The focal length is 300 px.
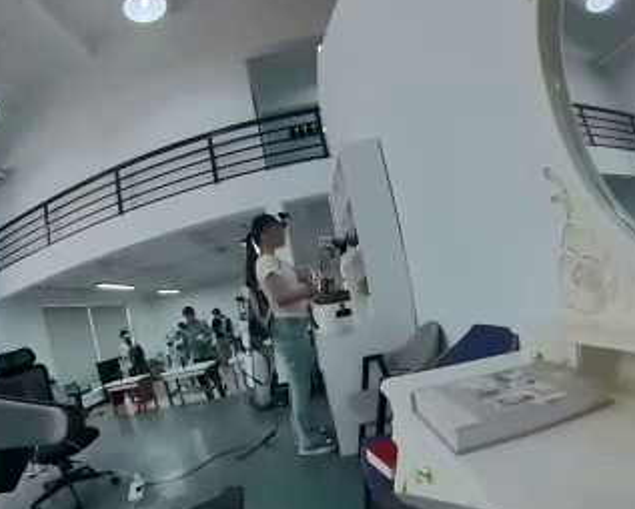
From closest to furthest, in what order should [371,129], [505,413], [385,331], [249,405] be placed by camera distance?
[505,413], [385,331], [371,129], [249,405]

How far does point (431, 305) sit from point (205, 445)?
83.04 inches

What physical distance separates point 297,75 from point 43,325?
251.17 inches

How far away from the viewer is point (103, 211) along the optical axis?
157.86 inches

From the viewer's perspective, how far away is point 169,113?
4315 millimetres

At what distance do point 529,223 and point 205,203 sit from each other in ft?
13.004

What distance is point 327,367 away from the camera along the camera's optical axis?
5.513ft

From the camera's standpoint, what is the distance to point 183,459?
6.003 ft

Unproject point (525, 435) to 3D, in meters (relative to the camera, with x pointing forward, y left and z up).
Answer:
(0.296, -0.273, -0.212)

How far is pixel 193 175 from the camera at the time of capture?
4.140 meters

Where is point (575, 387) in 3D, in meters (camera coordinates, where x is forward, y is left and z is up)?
(0.332, -0.378, -0.164)

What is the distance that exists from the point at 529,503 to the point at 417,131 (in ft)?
4.473

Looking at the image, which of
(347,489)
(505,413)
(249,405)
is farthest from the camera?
(249,405)

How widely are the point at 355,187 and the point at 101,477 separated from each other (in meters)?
2.810

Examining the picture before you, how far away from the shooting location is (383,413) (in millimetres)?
1145

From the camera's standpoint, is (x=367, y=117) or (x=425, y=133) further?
(x=367, y=117)

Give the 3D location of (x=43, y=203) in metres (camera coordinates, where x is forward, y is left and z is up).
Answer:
(4.006, 4.388, 1.118)

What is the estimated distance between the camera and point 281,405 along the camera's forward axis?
2.861 metres

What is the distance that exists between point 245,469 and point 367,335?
1.190m

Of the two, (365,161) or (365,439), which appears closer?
(365,439)

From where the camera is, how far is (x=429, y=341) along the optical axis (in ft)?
4.381

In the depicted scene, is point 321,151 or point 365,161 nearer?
point 365,161

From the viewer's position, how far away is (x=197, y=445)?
2.075 m
